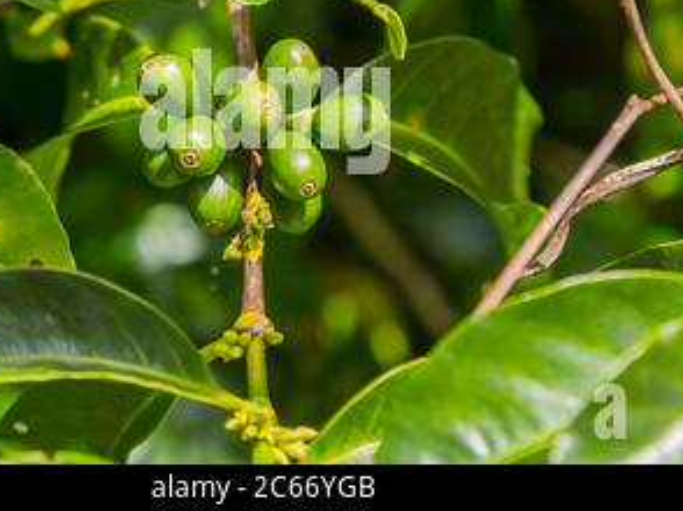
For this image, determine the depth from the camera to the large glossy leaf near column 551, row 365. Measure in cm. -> 49.3 centimetres.
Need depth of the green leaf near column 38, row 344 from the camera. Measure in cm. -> 52.2 centimetres.
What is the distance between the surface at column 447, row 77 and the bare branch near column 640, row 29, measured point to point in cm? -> 9.7 centimetres.
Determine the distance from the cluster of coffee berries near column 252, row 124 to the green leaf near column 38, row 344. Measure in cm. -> 7.3 centimetres.
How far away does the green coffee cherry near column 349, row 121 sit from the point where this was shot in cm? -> 56.0 centimetres.
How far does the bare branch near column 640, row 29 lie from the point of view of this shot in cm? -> 55.5 centimetres.
